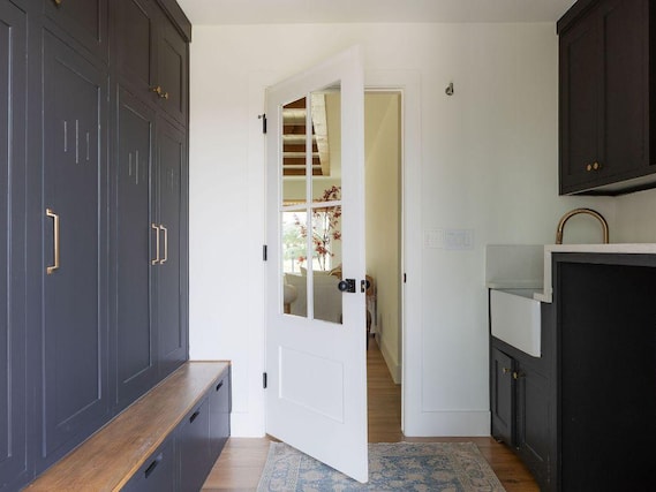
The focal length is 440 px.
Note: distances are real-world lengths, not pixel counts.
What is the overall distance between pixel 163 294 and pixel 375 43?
6.21ft

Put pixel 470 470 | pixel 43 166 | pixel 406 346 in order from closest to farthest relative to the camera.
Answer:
pixel 43 166
pixel 470 470
pixel 406 346

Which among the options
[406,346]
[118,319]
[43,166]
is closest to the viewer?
[43,166]

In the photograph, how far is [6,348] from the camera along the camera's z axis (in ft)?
3.88

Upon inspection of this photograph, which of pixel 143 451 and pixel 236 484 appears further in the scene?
pixel 236 484

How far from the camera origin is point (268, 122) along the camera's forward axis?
2640 mm

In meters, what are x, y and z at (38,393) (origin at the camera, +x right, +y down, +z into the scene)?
(-0.85, 0.43, 1.31)

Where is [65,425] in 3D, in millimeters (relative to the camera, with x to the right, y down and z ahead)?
(-853, 584, 1441)

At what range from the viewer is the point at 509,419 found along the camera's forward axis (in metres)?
2.36

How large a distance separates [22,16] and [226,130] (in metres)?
1.48

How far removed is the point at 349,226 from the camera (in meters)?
2.17

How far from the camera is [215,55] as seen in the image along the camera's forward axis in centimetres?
270

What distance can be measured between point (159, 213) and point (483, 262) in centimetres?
186

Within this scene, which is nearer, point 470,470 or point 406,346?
point 470,470

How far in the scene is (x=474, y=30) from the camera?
2.65m

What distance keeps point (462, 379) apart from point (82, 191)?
224 centimetres

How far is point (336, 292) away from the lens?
7.41ft

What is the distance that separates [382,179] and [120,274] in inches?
137

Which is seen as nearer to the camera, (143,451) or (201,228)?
(143,451)

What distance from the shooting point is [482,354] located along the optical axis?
104 inches

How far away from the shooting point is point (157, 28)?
88.3 inches

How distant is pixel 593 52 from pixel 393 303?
2453mm

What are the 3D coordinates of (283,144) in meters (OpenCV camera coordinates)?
(-0.26, -0.59, 2.55)
